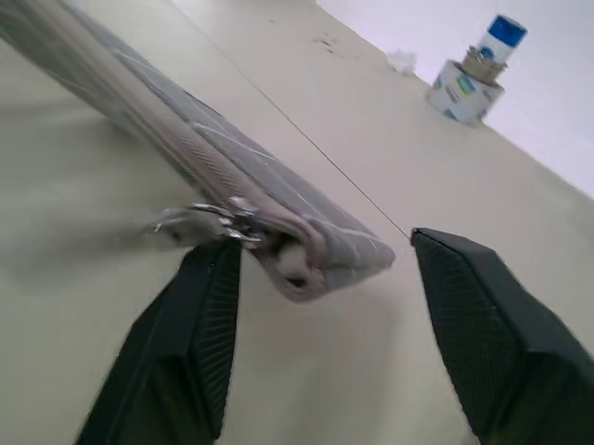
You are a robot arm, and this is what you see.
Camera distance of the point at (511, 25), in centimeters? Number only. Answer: 45.4
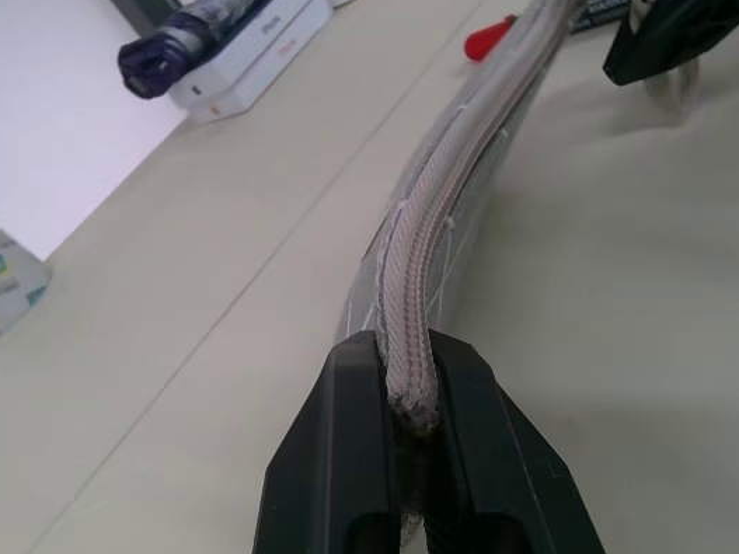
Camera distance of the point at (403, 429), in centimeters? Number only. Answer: 7.0
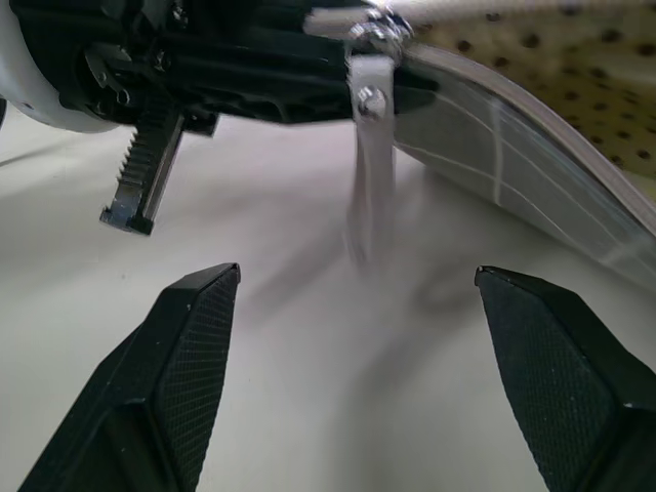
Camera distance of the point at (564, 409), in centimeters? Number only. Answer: 6.4
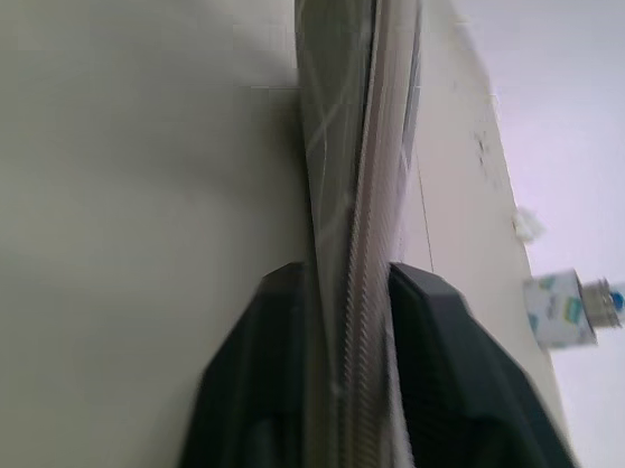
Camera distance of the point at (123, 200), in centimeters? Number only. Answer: 9.7
